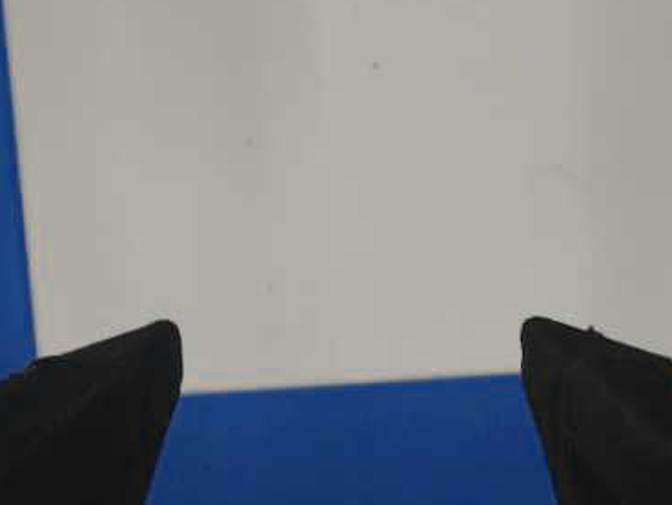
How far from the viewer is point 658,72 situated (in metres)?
0.290

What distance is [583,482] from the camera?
0.459 ft

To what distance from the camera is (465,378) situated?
0.978 ft

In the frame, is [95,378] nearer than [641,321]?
Yes

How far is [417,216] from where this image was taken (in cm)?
29.0

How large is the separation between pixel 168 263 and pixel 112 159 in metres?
0.028

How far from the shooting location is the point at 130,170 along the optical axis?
0.934 feet

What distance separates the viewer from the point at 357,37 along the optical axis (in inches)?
11.20

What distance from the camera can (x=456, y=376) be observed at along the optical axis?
0.977ft

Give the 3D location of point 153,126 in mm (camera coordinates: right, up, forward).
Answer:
(-43, 30, 284)

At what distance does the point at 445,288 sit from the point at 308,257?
0.114 ft

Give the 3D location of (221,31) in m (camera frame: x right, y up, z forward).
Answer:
(-0.027, 0.052, 0.282)

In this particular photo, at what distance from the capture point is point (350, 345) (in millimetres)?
293

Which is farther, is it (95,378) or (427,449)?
(427,449)

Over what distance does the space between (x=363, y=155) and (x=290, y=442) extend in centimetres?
7.4

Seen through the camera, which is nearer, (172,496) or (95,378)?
(95,378)

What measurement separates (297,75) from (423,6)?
0.112 ft

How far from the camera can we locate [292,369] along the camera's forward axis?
0.961 feet

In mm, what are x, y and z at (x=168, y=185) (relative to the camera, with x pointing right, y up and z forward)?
(-40, 16, 286)

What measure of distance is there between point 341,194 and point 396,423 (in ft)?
0.196

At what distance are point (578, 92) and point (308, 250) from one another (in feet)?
0.250
